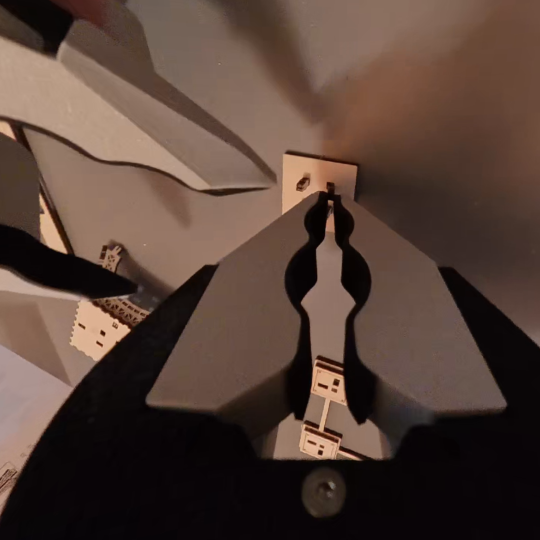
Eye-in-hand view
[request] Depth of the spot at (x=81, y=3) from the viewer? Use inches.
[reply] approx. 3.9 in
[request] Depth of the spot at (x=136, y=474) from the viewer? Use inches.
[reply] approx. 2.4 in
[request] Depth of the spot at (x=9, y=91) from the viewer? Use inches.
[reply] approx. 3.2 in
